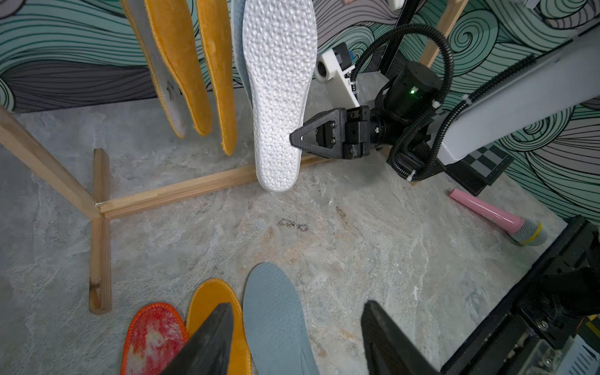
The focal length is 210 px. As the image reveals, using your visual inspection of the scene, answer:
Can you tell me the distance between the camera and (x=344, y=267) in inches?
13.96

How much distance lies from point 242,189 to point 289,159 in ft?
0.513

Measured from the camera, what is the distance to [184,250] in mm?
325

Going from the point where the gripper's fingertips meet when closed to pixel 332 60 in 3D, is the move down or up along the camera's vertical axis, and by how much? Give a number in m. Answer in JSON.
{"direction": "up", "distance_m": 0.216}

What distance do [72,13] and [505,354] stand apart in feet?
3.008

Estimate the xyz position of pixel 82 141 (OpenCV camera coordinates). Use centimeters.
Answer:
(-41.3, -9.0, 40.5)

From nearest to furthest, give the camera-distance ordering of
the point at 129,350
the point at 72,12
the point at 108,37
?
the point at 129,350 → the point at 72,12 → the point at 108,37

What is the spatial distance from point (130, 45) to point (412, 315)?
739 mm

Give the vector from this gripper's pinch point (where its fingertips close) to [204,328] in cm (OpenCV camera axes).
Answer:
(-3.3, -0.5, -2.0)

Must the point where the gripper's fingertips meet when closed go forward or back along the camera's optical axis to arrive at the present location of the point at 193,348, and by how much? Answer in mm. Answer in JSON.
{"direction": "back", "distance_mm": 29}

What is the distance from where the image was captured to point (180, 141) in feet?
1.474

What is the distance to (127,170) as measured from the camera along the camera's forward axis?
388 mm

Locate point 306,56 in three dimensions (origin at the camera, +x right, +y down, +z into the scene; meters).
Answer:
(0.011, -0.131, 0.218)

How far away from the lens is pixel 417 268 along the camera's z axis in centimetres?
37.8

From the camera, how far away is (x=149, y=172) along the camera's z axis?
0.393m

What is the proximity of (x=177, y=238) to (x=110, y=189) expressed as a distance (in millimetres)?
152

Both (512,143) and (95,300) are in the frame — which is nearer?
(95,300)

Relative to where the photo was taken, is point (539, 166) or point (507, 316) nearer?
point (507, 316)

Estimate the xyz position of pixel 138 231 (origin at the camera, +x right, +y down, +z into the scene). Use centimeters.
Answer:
(-24.8, 5.9, 32.9)

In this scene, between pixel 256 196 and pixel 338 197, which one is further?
pixel 338 197

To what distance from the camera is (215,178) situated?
37.1 centimetres

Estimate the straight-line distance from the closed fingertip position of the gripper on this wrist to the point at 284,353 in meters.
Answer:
0.233

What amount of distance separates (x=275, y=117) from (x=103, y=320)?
0.319 metres

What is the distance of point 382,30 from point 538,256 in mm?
779

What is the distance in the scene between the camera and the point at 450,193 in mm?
505

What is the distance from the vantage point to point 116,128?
438 millimetres

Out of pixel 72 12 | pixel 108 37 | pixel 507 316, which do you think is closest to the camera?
pixel 507 316
